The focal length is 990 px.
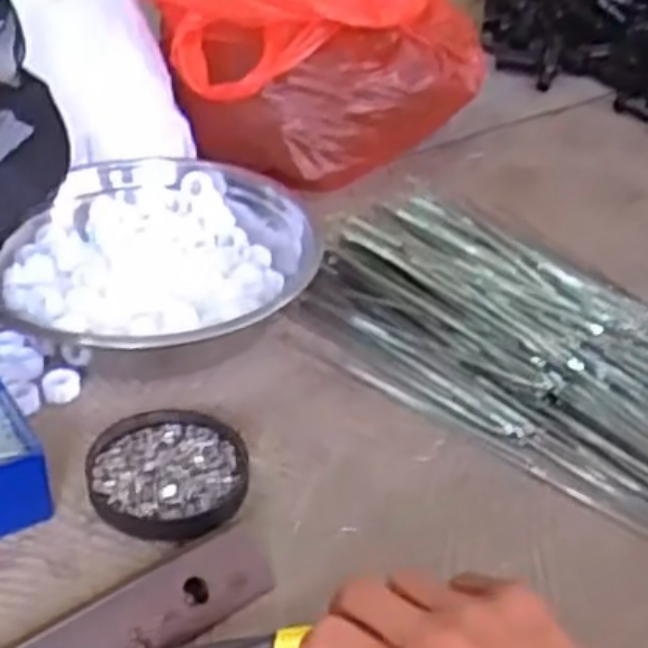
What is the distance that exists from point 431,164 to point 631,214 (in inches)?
6.90

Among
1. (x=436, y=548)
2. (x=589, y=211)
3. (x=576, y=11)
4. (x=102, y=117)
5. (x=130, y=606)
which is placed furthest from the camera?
(x=576, y=11)

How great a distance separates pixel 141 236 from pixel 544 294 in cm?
27.3

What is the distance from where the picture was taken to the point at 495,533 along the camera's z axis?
20.18 inches

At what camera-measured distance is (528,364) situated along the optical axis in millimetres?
598

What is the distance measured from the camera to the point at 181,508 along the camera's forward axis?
1.655 feet

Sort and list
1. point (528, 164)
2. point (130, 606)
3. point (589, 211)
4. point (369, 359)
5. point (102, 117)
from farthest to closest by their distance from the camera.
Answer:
1. point (528, 164)
2. point (589, 211)
3. point (102, 117)
4. point (369, 359)
5. point (130, 606)

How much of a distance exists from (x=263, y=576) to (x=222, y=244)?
0.285 metres

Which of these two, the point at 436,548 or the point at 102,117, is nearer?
the point at 436,548

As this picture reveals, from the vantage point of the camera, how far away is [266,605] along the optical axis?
0.462 metres

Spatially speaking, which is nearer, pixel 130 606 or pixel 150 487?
pixel 130 606

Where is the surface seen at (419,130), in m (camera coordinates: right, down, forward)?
(0.082, -0.166, 0.866)

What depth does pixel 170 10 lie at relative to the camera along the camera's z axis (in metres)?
0.833

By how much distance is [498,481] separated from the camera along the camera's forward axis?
543mm

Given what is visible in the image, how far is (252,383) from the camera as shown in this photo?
1.979ft

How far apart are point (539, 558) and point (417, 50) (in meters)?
0.468

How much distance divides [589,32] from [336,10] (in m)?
0.424

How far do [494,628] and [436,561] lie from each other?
118 millimetres

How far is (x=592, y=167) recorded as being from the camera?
895 millimetres

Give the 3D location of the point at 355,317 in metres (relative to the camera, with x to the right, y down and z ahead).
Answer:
(0.020, -0.004, 0.657)

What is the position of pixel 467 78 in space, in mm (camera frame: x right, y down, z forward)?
(123, -209, 865)

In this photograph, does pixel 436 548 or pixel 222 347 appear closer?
pixel 436 548

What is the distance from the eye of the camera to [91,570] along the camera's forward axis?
47.3 centimetres
